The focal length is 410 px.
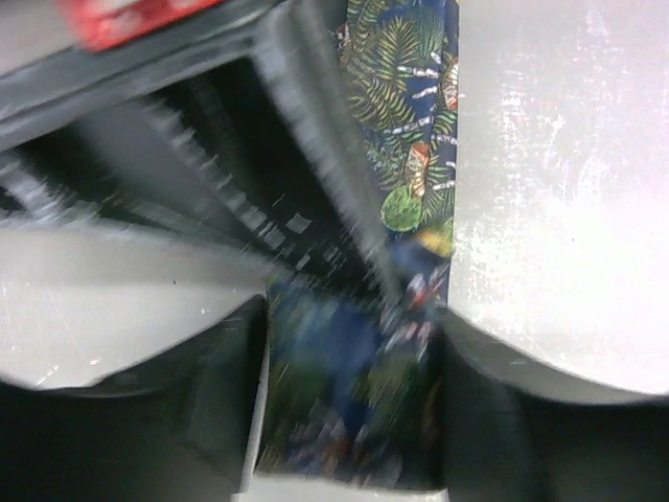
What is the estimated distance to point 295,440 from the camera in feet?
0.382

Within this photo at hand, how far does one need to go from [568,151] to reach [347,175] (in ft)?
0.335

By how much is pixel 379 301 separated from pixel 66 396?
0.081 meters

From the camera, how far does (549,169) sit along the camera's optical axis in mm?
145

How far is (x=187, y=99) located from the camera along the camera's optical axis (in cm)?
7.3

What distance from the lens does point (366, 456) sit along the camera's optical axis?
0.373 ft

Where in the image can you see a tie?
(345, 397)

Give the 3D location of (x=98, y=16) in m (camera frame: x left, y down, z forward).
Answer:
(0.030, -0.030, 0.051)

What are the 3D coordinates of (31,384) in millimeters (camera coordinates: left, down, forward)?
(132, 57, 174)

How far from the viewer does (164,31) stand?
0.052 meters

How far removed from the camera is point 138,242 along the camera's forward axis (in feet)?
0.536

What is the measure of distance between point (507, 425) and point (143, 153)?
83 millimetres

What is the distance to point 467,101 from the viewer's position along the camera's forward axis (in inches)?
5.75

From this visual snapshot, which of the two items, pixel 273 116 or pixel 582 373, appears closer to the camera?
pixel 273 116

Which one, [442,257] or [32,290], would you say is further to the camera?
[32,290]

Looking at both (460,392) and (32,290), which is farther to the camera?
(32,290)

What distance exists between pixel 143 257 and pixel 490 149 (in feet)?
0.460

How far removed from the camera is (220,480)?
0.089 meters
